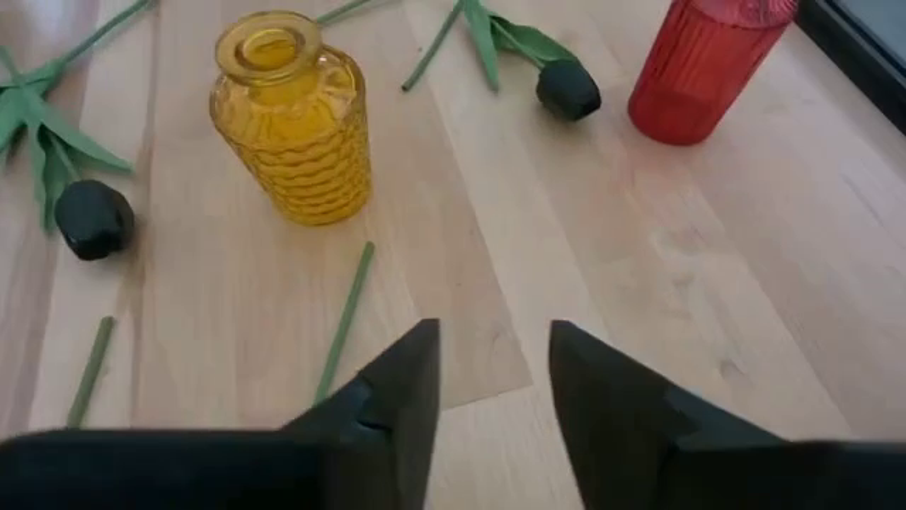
From the camera's viewpoint, would 'go right of the green leaf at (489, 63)' be a good hint for finding the red vase?
Options: no | yes
yes
Would shifting the gripper to the right, as the camera sees it, shrink its sideways misalignment with the red vase?
Options: no | yes
yes
